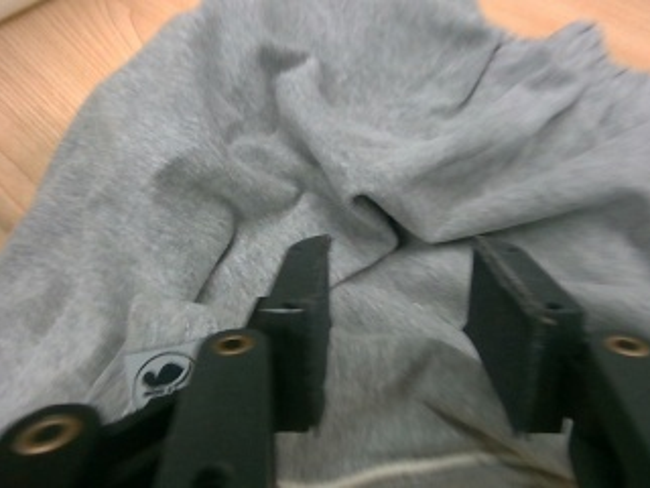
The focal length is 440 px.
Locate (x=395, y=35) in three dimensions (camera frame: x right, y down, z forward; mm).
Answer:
(32, -94, 196)

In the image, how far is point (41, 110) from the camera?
8.98 inches

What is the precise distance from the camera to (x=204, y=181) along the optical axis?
163mm

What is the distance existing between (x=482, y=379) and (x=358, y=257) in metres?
0.06

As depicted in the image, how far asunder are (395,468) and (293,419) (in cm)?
7.3

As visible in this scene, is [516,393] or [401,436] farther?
[401,436]

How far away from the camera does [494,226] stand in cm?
15.7

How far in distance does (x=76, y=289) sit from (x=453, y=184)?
13.6 cm

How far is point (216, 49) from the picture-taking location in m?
0.18

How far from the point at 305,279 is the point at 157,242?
8.9 centimetres

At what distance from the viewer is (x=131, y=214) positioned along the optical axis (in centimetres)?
15.6

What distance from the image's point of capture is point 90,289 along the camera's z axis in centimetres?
15.3

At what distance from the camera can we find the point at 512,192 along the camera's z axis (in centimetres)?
15.4

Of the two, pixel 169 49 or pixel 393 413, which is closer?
pixel 393 413

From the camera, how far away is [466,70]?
0.19m

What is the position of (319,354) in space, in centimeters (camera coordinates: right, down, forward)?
(-0.1, 2.0, 8.2)

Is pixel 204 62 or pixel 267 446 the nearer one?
pixel 267 446

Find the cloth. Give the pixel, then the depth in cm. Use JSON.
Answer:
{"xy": [380, 218], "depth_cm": 16.4}

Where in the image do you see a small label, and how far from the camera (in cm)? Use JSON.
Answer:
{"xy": [161, 371], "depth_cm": 12.5}
